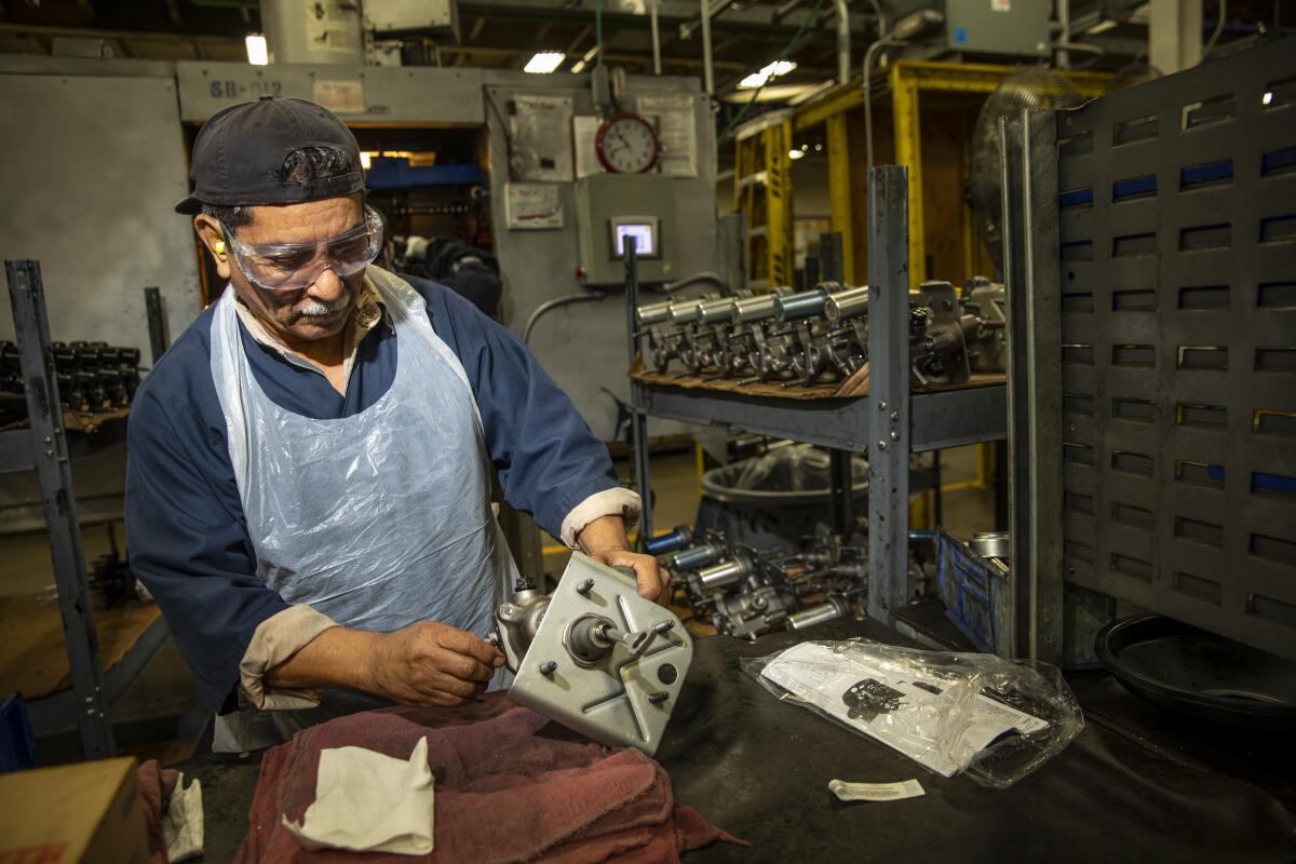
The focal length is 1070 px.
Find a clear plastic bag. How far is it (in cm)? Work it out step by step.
Position in the image: (932, 703)
Edge pixels: (743, 662), (1077, 732)
Size in the image = √((1077 − 743)² + (732 − 662)²) = 341 px
True size ≈ 34.3 cm
Distance from the camera = focal length × true size ÷ size in the image = 1070 × 34.3 ÷ 341 = 107.6 cm
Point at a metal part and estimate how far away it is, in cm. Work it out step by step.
Position in the image: (597, 653)
Edge pixels: (514, 596), (670, 710)
Size in the image = √((670 − 514)² + (710 − 596)²) = 193 px
True size ≈ 18.0 cm
Distance from the camera = focal length × true size ÷ size in the image = 1070 × 18.0 ÷ 193 = 99.8 cm
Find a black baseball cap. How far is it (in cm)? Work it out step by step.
Position in the image: (264, 153)
Edge pixels: (189, 170), (354, 137)
Size in the image = √((354 − 189)² + (170 − 137)²) = 168 px
True size ≈ 18.7 cm
Distance from the camera = focal length × true size ÷ size in the image = 1070 × 18.7 ÷ 168 = 119.1 cm
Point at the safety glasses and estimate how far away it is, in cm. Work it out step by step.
Position in the image: (307, 257)
Edge pixels: (239, 268), (381, 244)
Size in the image = √((381 − 239)² + (268 − 244)²) = 144 px
True size ≈ 16.4 cm
Distance from the camera = focal length × true size ÷ size in the image = 1070 × 16.4 ÷ 144 = 121.9 cm
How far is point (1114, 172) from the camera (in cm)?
104.7
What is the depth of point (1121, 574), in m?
1.094
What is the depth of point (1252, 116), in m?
0.921
